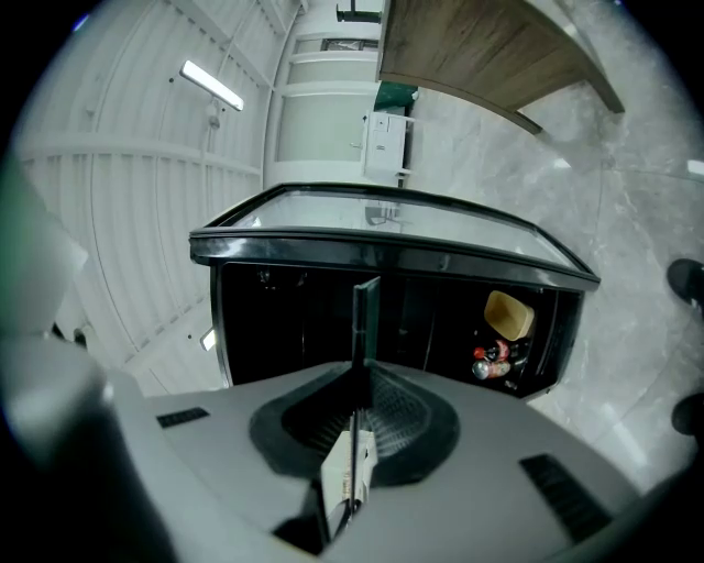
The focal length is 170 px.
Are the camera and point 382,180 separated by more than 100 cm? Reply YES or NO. YES
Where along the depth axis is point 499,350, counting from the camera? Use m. about 0.336 m
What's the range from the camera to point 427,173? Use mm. about 1656 mm
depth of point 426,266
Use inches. about 8.1 in
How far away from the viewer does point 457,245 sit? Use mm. about 197 mm
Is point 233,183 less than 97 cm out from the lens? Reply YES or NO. NO
